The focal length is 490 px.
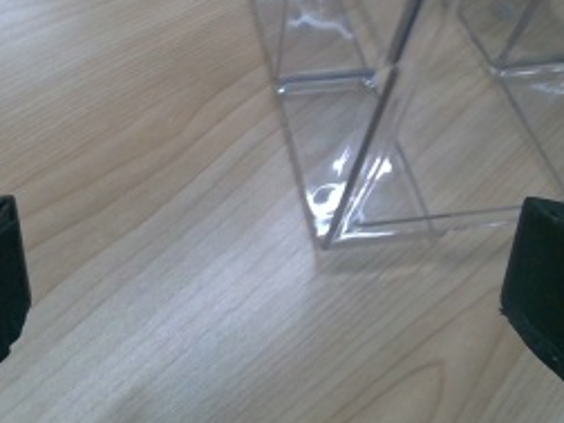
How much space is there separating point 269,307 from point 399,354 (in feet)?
0.14

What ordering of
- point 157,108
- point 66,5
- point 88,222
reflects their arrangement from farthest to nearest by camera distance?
point 66,5 > point 157,108 > point 88,222

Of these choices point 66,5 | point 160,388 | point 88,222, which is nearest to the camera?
point 160,388

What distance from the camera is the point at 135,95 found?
19.4cm

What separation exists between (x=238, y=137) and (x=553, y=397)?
0.436 ft

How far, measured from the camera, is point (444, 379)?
148 mm

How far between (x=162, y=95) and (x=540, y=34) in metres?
0.18

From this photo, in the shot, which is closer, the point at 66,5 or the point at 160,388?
the point at 160,388

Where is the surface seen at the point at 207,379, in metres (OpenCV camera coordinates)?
(-0.022, 0.049, 0.139)

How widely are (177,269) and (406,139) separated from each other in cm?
10.3

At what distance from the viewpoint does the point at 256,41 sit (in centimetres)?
21.8

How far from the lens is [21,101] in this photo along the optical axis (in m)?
0.19

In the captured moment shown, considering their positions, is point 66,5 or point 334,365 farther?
point 66,5

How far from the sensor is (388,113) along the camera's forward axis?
203mm

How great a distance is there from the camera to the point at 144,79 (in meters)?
0.20

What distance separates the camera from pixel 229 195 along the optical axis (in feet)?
0.57

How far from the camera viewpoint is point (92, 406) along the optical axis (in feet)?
0.43

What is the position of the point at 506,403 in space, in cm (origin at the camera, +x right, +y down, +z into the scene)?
(6.5, 5.6, 14.6)

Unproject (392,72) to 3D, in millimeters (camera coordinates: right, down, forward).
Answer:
(47, -60, 216)

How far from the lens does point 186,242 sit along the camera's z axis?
0.16 m

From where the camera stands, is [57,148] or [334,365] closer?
[334,365]

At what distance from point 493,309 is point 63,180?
0.15m
